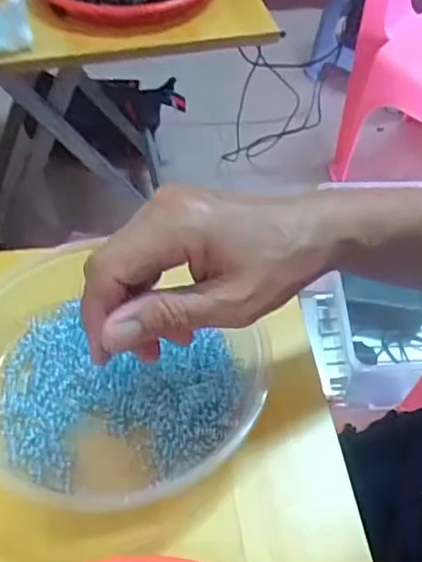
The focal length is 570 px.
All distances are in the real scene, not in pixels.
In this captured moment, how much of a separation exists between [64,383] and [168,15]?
0.54 m

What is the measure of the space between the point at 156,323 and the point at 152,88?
109.5cm

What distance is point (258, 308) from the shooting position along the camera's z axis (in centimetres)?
26.9

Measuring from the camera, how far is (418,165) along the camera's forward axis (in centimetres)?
159.9

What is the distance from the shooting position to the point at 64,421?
35.6 centimetres

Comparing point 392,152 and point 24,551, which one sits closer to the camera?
point 24,551

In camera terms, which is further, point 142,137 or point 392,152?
point 392,152

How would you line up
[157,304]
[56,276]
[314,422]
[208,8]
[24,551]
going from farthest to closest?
[208,8] > [56,276] > [314,422] > [24,551] > [157,304]

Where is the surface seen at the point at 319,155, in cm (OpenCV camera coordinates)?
(25.7, -29.2, 137.4)

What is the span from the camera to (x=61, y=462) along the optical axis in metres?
0.34

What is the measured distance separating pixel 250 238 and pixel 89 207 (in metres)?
1.21

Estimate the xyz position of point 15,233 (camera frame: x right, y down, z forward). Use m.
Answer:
(-0.461, -0.108, 1.430)

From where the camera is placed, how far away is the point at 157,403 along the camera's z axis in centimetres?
36.1

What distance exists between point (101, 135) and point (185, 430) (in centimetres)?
105.9

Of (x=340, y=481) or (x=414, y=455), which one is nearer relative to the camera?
(x=340, y=481)

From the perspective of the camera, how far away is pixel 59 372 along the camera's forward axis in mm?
377

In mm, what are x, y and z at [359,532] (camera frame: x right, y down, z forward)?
(89, 152, 327)

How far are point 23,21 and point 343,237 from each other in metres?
0.56

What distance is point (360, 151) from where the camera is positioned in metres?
1.45

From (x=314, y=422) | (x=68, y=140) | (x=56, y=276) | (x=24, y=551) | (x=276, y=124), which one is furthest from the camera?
(x=276, y=124)

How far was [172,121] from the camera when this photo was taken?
1.32 meters

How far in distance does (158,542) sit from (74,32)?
0.63 meters

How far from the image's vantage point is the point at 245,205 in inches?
10.63
